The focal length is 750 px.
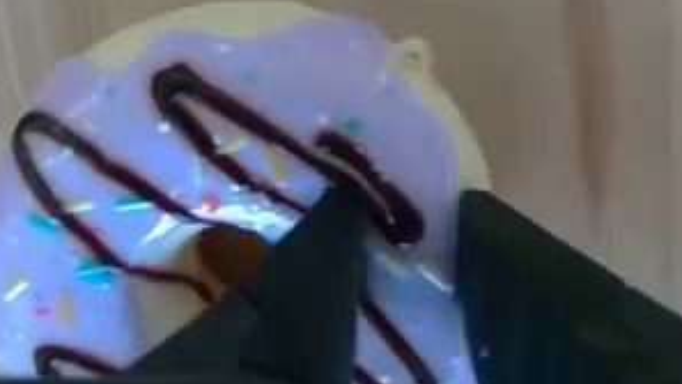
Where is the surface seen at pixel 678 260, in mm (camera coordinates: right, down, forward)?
(60, 12, 133)

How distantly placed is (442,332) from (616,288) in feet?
0.11

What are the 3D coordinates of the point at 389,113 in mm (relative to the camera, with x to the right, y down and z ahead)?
(6, -11, 99)

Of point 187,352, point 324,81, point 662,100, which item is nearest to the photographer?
point 187,352

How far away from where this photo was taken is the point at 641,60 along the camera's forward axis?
0.12 metres

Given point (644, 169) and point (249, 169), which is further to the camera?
point (644, 169)

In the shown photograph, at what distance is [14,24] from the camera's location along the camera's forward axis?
131 mm

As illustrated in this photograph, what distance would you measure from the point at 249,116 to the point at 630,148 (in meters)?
0.07

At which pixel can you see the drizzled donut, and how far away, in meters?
(143,247), 0.107 meters

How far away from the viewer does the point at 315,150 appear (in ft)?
0.33

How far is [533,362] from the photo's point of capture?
0.07 metres

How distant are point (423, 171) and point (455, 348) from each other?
0.084 feet

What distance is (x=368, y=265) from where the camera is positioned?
103 mm

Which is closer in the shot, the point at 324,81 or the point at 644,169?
the point at 324,81

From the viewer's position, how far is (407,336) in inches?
4.19

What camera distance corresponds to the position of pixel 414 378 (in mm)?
109

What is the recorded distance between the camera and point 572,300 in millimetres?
72

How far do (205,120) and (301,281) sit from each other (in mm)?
34
